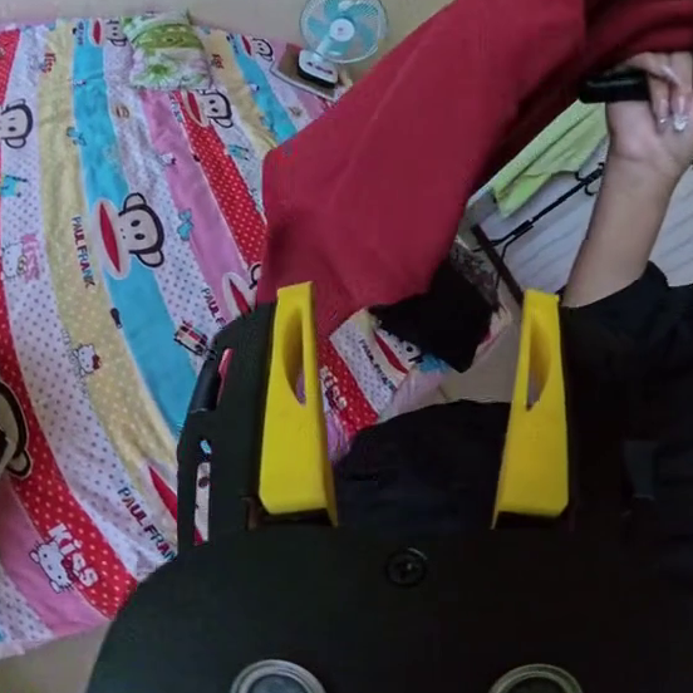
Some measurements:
Operator: Depth estimate for pixel (x=151, y=370), please. (in meters) Just the number.
Robot: 0.605
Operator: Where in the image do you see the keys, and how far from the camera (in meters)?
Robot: not found
Operator: Determine the distance from pixel (x=216, y=8) to the small fan at (x=343, y=26). (in meters) Just the number.
Robot: 0.493
